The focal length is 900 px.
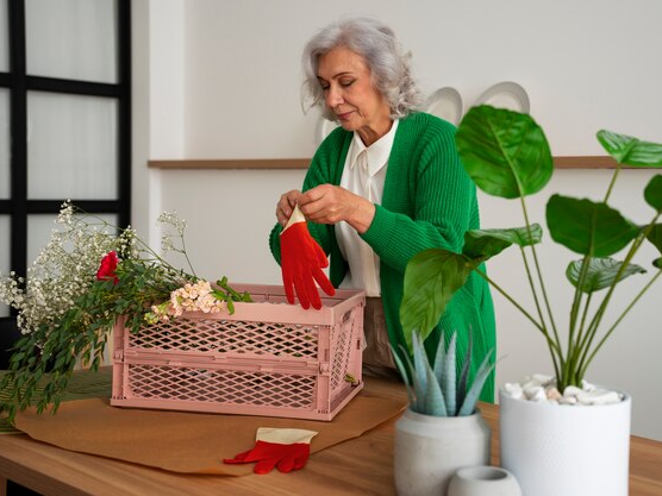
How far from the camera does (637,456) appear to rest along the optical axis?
144 cm

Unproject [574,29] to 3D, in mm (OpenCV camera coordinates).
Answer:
(890, -801, 3277)

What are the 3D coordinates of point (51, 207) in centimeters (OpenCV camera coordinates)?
(-148, -21, 479)

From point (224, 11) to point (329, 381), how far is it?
11.6 ft

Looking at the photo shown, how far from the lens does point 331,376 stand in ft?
5.37

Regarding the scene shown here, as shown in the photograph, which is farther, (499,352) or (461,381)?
(499,352)

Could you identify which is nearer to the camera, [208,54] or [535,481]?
[535,481]

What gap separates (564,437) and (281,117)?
11.5 ft

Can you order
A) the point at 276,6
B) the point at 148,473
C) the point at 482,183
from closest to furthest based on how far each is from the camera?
the point at 482,183
the point at 148,473
the point at 276,6

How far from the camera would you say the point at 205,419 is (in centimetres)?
162

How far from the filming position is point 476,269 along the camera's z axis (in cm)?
126

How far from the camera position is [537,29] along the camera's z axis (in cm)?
338

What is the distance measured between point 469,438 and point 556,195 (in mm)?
335

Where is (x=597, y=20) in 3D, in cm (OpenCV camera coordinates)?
(95, -82, 321)

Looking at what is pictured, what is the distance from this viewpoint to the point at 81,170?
194 inches

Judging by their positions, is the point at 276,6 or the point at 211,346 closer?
the point at 211,346

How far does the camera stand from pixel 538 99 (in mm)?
3389

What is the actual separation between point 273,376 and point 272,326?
0.09 metres

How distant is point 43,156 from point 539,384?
4.05 metres

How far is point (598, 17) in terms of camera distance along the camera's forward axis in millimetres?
3206

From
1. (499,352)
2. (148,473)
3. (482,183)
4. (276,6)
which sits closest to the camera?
(482,183)

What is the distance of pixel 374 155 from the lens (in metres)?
2.13

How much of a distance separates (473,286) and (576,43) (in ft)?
5.38
